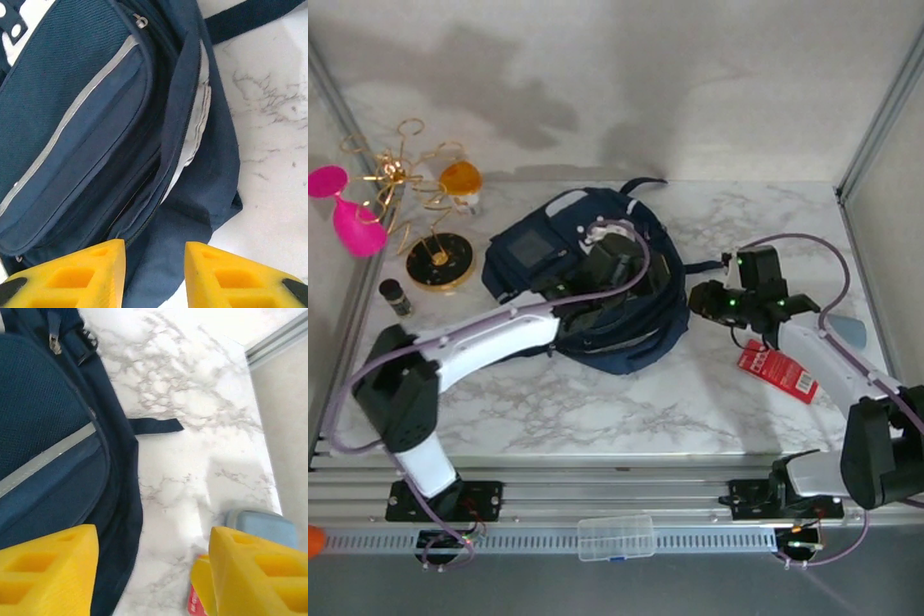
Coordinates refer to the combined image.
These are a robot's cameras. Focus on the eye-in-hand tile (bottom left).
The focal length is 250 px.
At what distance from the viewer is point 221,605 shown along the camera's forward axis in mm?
82

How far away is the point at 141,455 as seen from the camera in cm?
35.1

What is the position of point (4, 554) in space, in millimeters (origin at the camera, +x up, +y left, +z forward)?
(-26, 42, 70)

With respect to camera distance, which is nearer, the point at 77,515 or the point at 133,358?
the point at 77,515

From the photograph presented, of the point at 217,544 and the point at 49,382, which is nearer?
the point at 217,544

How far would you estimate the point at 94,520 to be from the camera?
21.8 centimetres

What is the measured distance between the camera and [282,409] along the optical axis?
0.609m

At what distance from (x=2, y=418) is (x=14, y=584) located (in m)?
0.172

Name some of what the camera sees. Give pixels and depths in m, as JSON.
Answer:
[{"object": "pencil case", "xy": [261, 526], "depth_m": 0.416}]

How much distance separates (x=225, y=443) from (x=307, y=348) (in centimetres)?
32.4

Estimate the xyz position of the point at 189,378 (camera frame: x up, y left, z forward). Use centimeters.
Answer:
(15.5, -6.5, 46.4)

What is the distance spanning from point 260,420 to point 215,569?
0.631m

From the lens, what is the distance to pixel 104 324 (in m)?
0.373

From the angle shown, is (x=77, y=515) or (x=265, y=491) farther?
(x=265, y=491)

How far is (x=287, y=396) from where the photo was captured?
60.1 cm

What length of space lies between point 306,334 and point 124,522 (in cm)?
61.3

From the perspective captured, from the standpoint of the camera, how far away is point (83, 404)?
9.09 inches

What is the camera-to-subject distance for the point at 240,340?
62.0 cm
